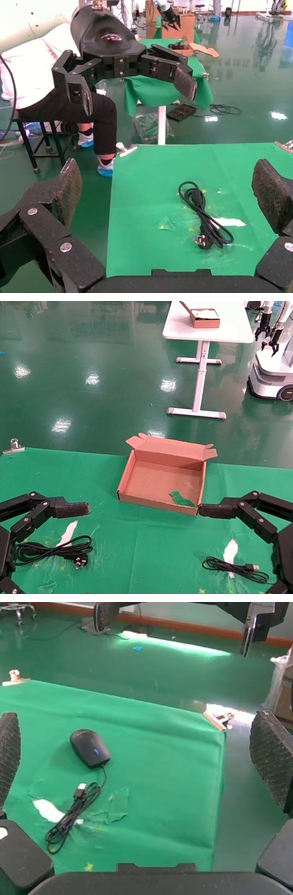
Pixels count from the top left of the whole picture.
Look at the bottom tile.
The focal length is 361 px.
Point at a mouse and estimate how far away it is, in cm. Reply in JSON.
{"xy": [91, 745], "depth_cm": 70.8}
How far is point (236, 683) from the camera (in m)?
2.29
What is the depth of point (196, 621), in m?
2.89
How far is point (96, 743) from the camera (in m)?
0.71
